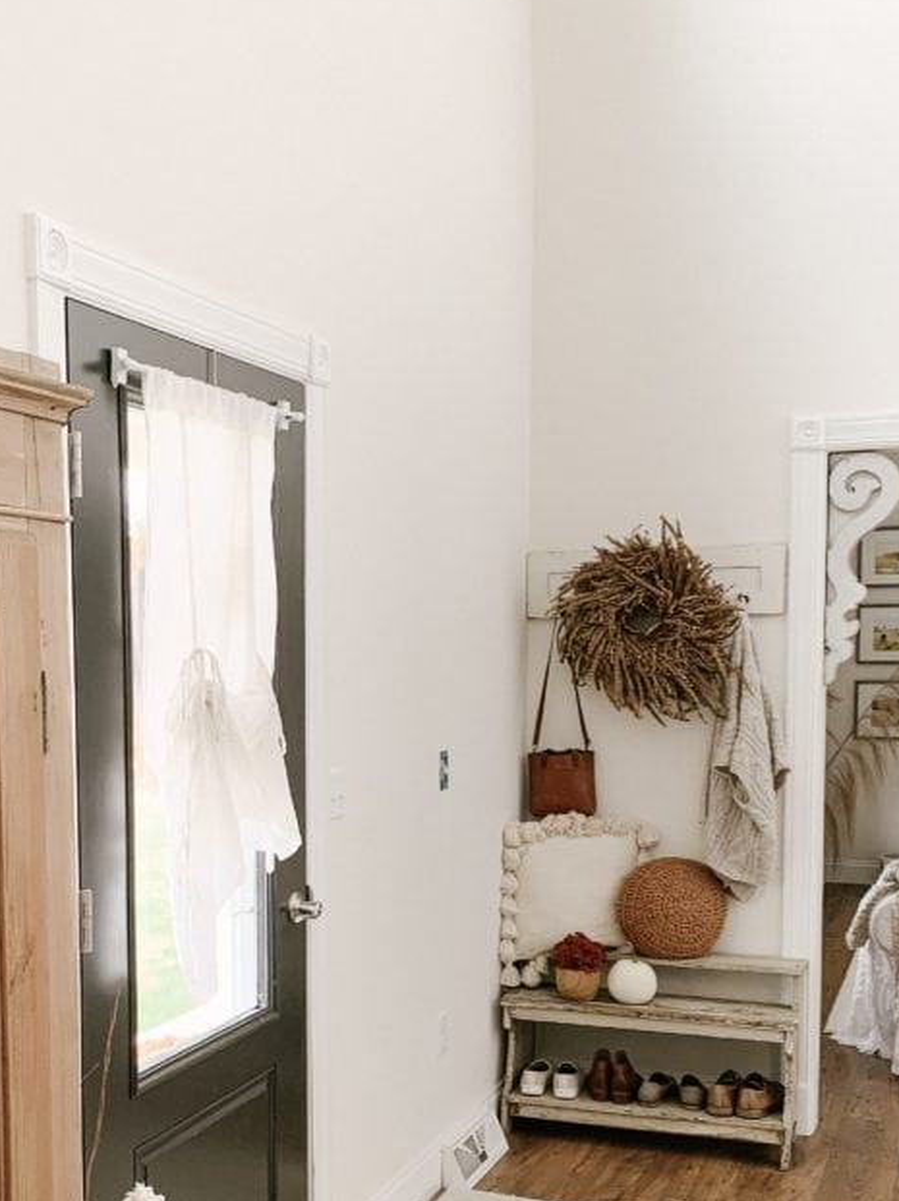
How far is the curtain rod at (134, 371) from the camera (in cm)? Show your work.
Edge pixels: (107, 362), (302, 425)
Physical size: about 33.7 cm
Apparent size = sqrt((302 - 107)^2 + (425 - 362)^2) = 205 px
Focal length: about 1540 px
Distance = focal length * physical size / apparent size = 1540 * 33.7 / 205 = 253.2 cm
